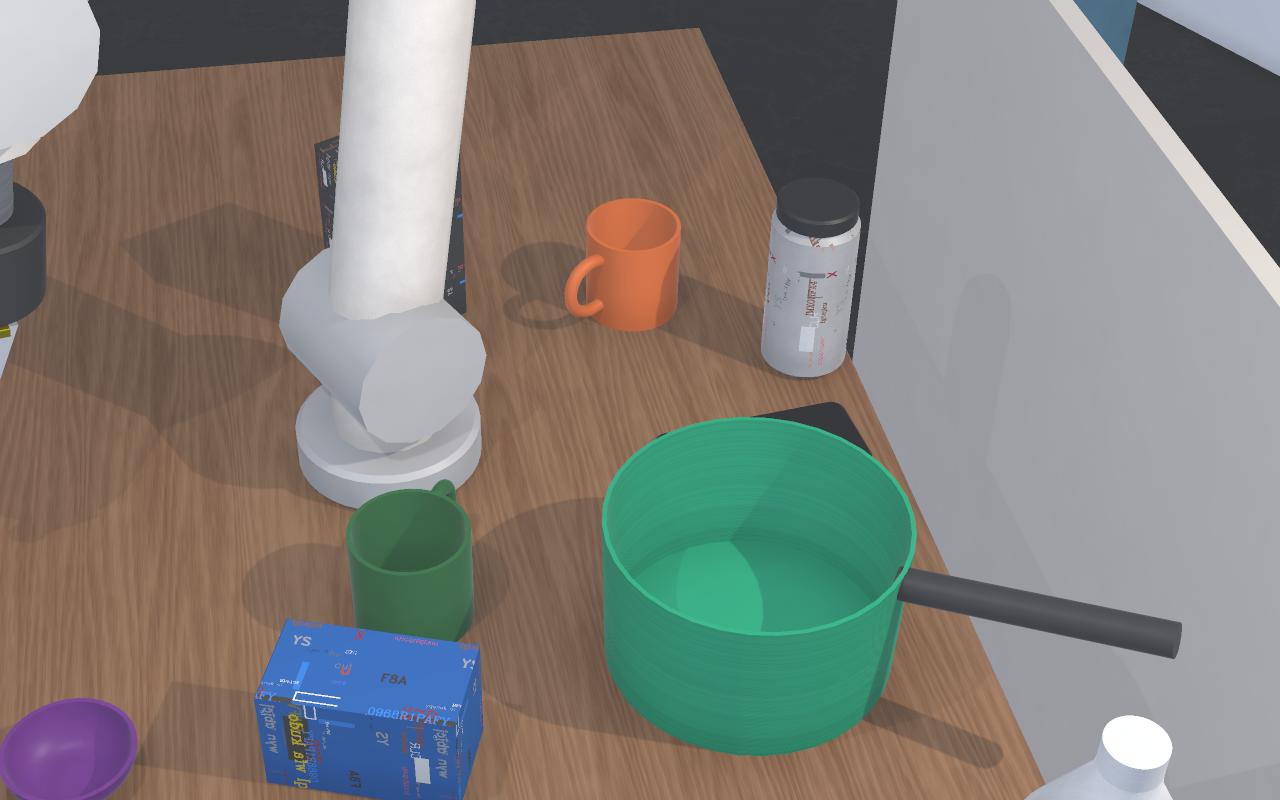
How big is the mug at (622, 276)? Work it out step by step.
Actual size ≈ 10.8 cm
Endpoints: (618, 329), (628, 198)
Size in pixels = √((628 - 618)² + (329 - 198)²) = 131 px
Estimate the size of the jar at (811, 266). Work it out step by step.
Actual size ≈ 15.8 cm
Endpoints: (802, 377), (820, 178)
Size in pixels = √((820 - 802)² + (377 - 178)²) = 200 px
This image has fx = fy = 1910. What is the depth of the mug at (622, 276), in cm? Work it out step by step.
Depth = focal length · actual size / size in pixels = 1910 · 10.8 / 131 = 157.5 cm
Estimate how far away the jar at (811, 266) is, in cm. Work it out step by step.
Depth = focal length · actual size / size in pixels = 1910 · 15.8 / 200 = 150.9 cm
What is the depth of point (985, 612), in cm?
115.6
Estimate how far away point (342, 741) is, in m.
1.149
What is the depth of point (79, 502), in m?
1.375
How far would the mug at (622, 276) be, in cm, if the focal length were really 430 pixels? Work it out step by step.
Depth = focal length · actual size / size in pixels = 430 · 10.8 / 131 = 35.5 cm
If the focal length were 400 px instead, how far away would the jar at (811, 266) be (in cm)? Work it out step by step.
Depth = focal length · actual size / size in pixels = 400 · 15.8 / 200 = 31.6 cm
